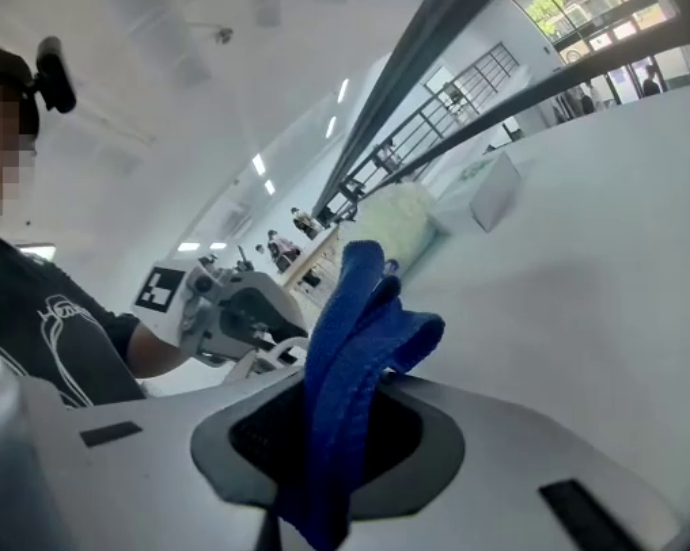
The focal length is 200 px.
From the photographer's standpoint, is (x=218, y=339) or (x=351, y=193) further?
(x=351, y=193)

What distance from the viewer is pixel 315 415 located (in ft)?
0.269

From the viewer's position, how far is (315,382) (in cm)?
8.4

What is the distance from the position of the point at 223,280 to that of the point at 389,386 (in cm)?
20.2

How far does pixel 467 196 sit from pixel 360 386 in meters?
0.199

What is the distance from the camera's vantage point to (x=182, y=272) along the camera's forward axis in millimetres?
188

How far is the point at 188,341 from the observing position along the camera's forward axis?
0.178 m

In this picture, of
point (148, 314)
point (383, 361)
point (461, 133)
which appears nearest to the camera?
point (383, 361)

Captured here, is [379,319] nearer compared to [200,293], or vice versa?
[379,319]

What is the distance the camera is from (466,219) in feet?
0.615

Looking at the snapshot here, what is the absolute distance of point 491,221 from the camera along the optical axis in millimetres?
171

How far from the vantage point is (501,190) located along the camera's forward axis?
172mm

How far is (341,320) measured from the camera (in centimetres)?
9.3

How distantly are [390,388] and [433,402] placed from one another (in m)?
0.019

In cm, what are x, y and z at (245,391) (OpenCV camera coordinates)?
(-4.1, 4.9, 7.4)

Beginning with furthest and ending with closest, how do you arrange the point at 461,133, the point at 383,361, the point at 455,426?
the point at 461,133, the point at 383,361, the point at 455,426

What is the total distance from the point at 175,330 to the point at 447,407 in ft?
0.778

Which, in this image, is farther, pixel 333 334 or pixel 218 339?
pixel 218 339

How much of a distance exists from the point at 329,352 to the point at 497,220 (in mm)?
193

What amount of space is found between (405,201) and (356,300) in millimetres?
191

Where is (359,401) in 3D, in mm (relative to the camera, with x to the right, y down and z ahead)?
(6, 53, 79)

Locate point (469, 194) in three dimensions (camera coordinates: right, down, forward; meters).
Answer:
(0.125, -0.080, 0.181)

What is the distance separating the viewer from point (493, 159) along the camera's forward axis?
0.590ft
